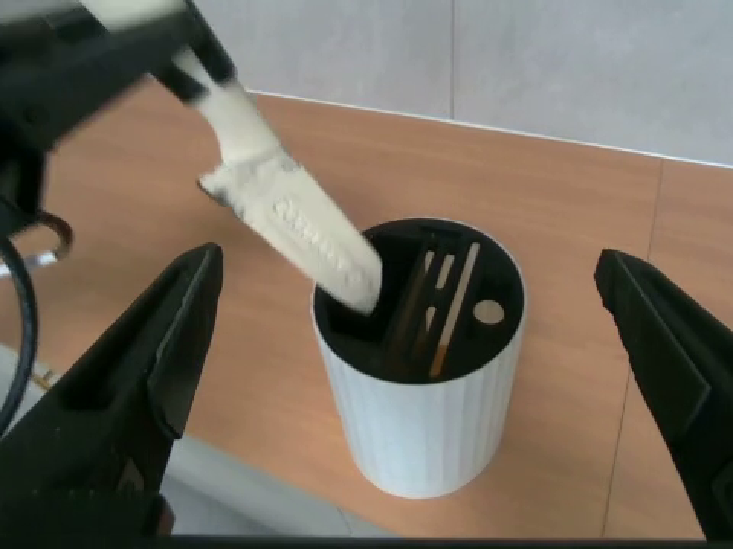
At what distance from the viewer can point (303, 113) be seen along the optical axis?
90.6 centimetres

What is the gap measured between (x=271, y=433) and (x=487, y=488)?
0.723 ft

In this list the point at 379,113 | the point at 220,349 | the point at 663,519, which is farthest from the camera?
the point at 379,113

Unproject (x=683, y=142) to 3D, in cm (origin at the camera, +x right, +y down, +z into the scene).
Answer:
(42.4, -17.7, 65.9)

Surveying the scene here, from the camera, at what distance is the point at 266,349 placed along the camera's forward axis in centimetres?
59.1

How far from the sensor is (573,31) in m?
0.625

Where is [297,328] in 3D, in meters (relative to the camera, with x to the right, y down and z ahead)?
(-0.085, 0.066, 0.609)

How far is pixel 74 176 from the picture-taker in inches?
36.68

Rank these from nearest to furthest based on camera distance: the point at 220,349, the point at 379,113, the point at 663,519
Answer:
the point at 663,519 → the point at 220,349 → the point at 379,113

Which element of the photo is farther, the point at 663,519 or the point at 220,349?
the point at 220,349

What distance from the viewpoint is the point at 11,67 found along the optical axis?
0.187 meters

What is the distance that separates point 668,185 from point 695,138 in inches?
2.66

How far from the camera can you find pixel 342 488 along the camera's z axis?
0.468 meters

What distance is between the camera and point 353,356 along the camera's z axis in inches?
12.95

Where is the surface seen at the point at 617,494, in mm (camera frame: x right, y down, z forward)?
(219, 193, 432)

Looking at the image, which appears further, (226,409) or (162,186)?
(162,186)

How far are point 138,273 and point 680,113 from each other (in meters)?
0.764

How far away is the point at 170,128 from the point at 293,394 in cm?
64.4

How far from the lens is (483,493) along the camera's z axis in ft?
1.468

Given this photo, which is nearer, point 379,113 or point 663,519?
point 663,519

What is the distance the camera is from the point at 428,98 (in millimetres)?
797

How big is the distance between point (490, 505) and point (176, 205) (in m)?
0.656

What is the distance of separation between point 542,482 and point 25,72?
46.8 centimetres
